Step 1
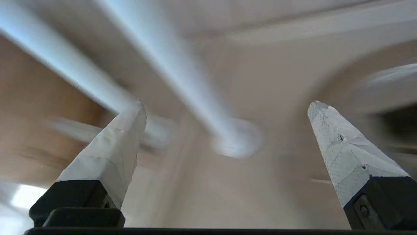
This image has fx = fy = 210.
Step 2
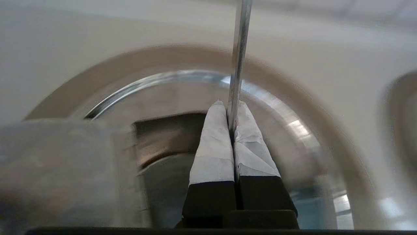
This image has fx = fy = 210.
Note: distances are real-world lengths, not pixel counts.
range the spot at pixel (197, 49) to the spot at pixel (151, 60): 58 mm
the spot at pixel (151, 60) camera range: 236 mm
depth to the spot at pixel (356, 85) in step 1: 276 mm
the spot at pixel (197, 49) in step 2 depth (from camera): 258 mm
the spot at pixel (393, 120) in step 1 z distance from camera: 223 mm
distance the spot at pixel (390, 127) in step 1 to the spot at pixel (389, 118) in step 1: 11 mm
